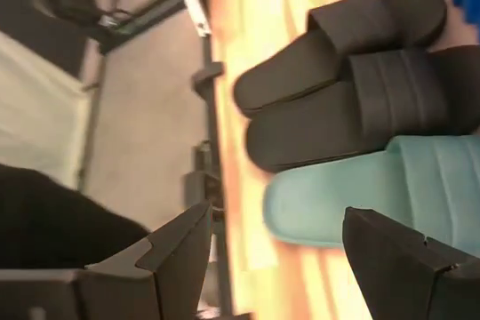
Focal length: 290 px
Horizontally speaking, is the teal slide near x=408, y=188 right of the tool tip?
Yes
How far is the teal slide near x=408, y=188 in front of your fingers, counting only the direction they point? [meters]
0.10 meters
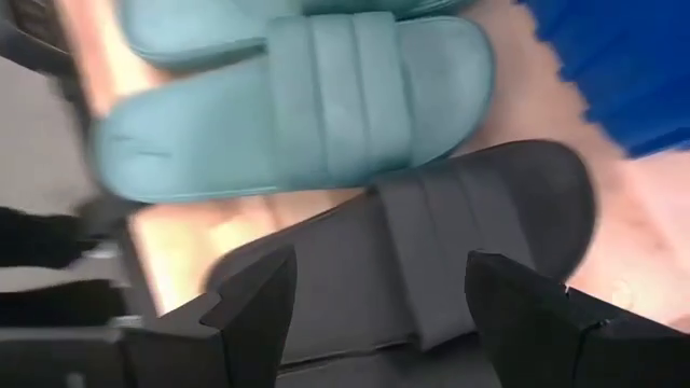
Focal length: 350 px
Horizontally speaking, is the black slide near x=431, y=252 right of the tool tip?
Yes
How far is the black slide near x=431, y=252 in front of your fingers, counting only the direction they point? [meters]
0.06 meters
